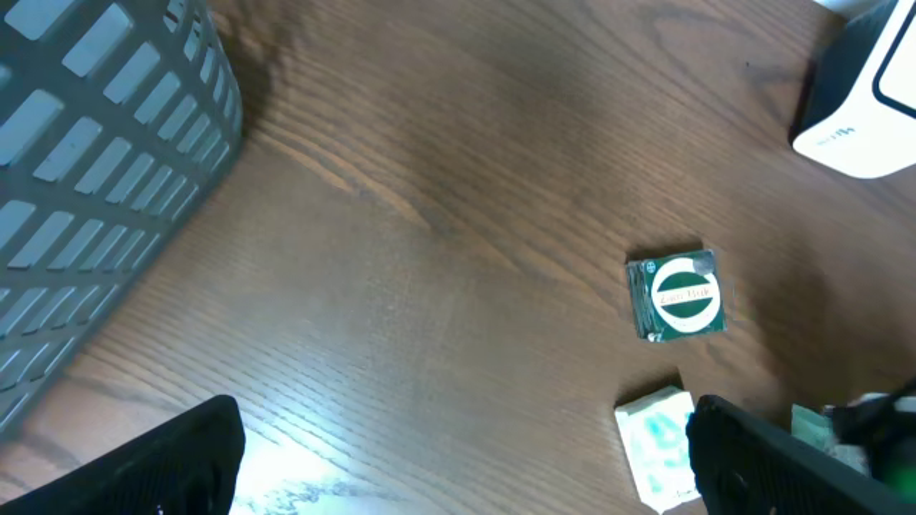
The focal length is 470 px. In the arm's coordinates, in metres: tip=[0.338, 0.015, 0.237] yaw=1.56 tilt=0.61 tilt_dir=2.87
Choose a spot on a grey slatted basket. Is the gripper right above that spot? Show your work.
Grey slatted basket: pixel (122, 97)
Where the gripper would land: (399, 350)
Gap right in the picture ≈ -0.114 m
Gap up in the picture ≈ 0.104 m
Picture right, in the arm's axes = (cos(yaw), sin(yaw)) = (cos(1.56), sin(1.56)) = (0.011, 1.000)
Picture up, in the arm's axes = (-sin(yaw), cos(yaw)) = (-1.000, 0.011)
Move = gap right × picture right + gap up × picture up = -0.114 × (0.011, 1.000) + 0.104 × (-1.000, 0.011) = (-0.105, -0.113) m
Target = tip + move = (0.338, 0.015) + (-0.105, -0.113) = (0.233, -0.098) m
Length of the move = √((-0.105)² + (-0.113)²) = 0.154 m
Lined up (within 0.02 m)? 0.154 ≥ 0.02, so no
